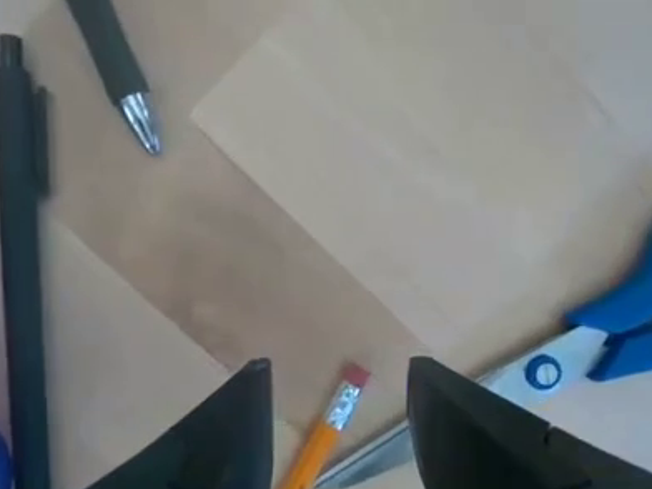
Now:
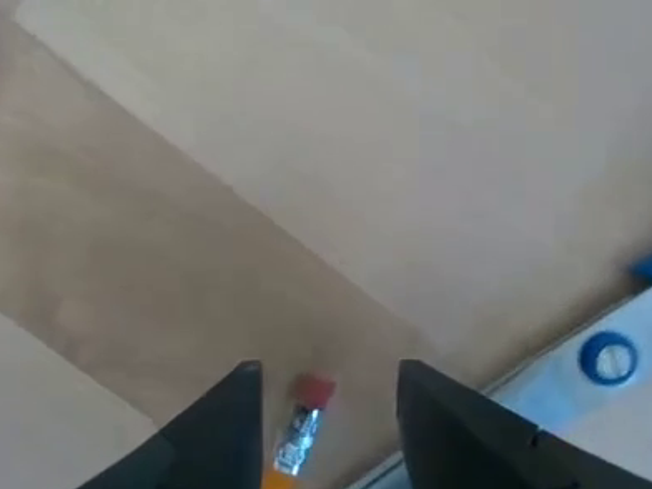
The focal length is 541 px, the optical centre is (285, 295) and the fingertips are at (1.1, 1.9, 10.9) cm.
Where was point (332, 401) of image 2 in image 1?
[367, 383]
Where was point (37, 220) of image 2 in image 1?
[186, 247]
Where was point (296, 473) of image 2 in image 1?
[340, 429]
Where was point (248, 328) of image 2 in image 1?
[312, 330]
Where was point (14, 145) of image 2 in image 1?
[180, 198]
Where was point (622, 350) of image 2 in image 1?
[552, 367]
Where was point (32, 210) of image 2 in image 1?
[184, 240]
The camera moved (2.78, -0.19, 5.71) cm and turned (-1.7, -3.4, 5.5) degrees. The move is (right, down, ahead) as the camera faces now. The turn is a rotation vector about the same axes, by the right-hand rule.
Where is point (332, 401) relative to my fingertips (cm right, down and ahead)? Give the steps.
In image 1: (367, 383)
Lens distortion: small
Corrected for the turn = (367, 383) rotated by (1.7, 3.4, -5.5) degrees = (407, 358)
Parallax in x = 407 − 332 = 75 px
Pixels from centre = 407 − 285 = 122 px
Depth = (focal length × move right − pixels from centre × move ahead) / parallax = (541 × 2.78 − 122 × 5.71) / 75 = (1503.98 − 696.62) / 75 = 807.36 / 75 = 10.8 cm
Right of the camera = (x − centre x) × depth / focal length = (332 − 285) × 10.8 / 541 = 0.9 cm
Down from the camera = (y − centre y) × depth / focal length = (401 − 295) × 10.8 / 541 = 2.1 cm
Offset = (right, down, depth) − fingertips = (0.9, 2.1, 10.8) − (1.1, 1.9, 10.9) = (-0.2, 0.2, -0.1) cm
Would closing now pinch that exact spot? yes
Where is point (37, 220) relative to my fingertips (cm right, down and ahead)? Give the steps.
In image 1: (186, 247)
Lens distortion: small
Corrected for the turn = (186, 247) rotated by (1.7, 3.4, -5.5) degrees = (214, 239)
Parallax in x = 214 − 37 = 177 px
Pixels from centre = 214 − 285 = -71 px
Depth = (focal length × move right − pixels from centre × move ahead) / parallax = (541 × 2.78 − (-71) × 5.71) / 177 = (1503.98 − (-405.41)) / 177 = 1909.39 / 177 = 10.8 cm
Right of the camera = (x − centre x) × depth / focal length = (37 − 285) × 10.8 / 541 = -5.0 cm
Down from the camera = (y − centre y) × depth / focal length = (220 − 295) × 10.8 / 541 = -1.5 cm
Offset = (right, down, depth) − fingertips = (-5.0, -1.5, 10.8) − (1.1, 1.9, 10.9) = (-6.1, -3.4, -0.1) cm
Would closing now pinch that exact spot? no
